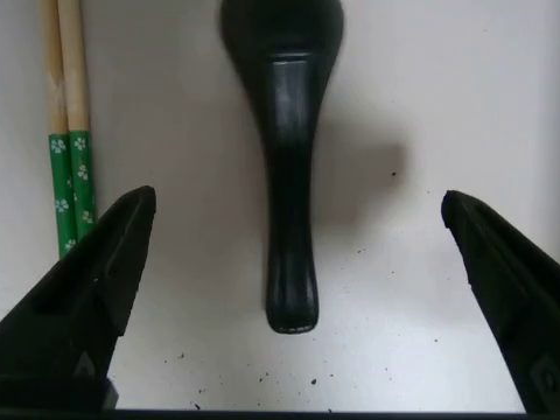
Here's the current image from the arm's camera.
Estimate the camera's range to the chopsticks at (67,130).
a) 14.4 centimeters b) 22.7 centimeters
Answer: a
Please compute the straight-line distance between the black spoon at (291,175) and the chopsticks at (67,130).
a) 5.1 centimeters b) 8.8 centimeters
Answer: b
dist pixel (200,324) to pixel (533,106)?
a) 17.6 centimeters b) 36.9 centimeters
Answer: a
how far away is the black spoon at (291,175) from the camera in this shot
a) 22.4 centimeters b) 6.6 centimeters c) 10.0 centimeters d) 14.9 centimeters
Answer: d
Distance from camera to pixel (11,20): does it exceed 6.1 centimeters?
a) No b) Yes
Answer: b
